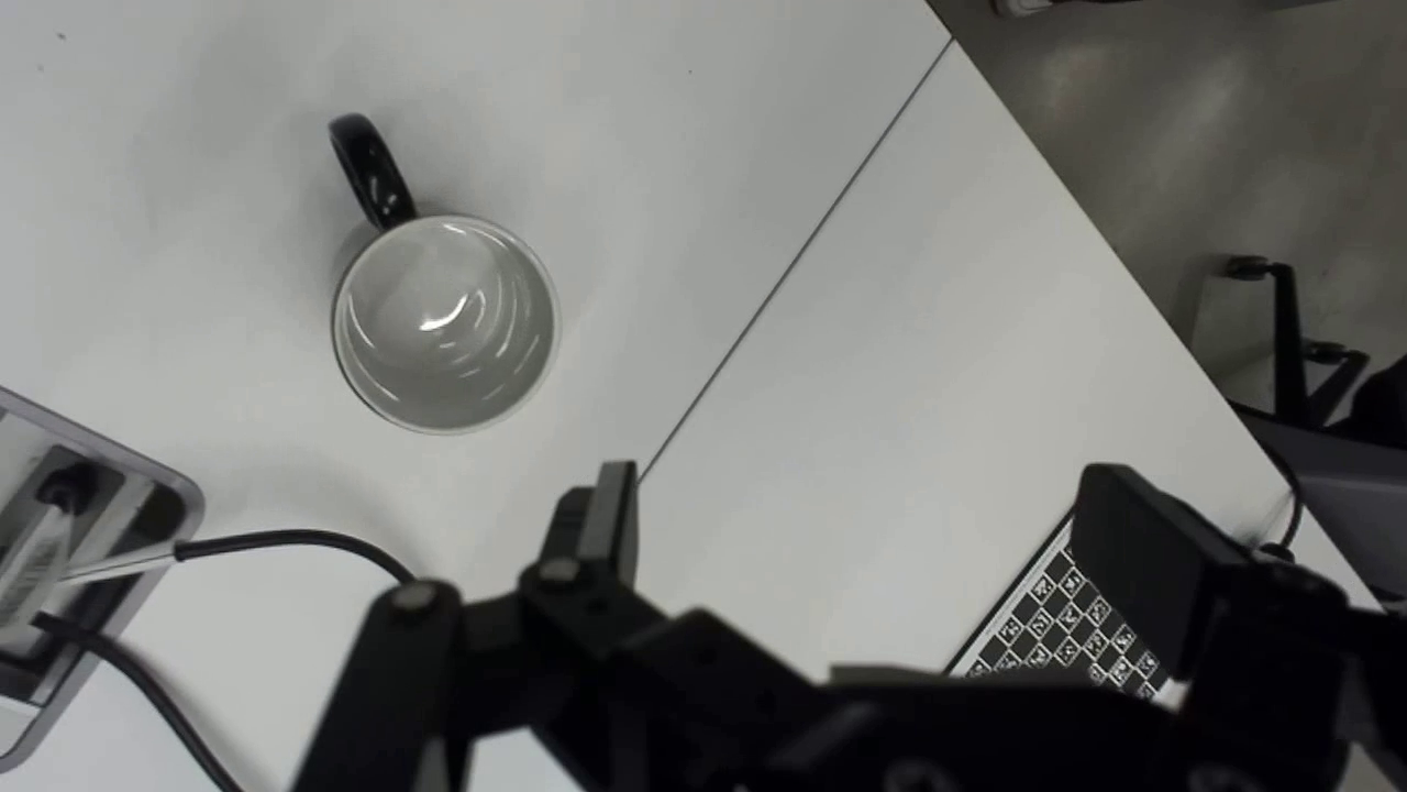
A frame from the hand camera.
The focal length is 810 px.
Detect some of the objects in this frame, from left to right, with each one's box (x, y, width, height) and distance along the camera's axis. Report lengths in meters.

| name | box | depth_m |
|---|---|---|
| white mug | [329, 114, 232, 321] | 0.392 |
| checkered calibration board | [949, 518, 219, 180] | 0.628 |
| black office chair | [1226, 256, 181, 348] | 0.751 |

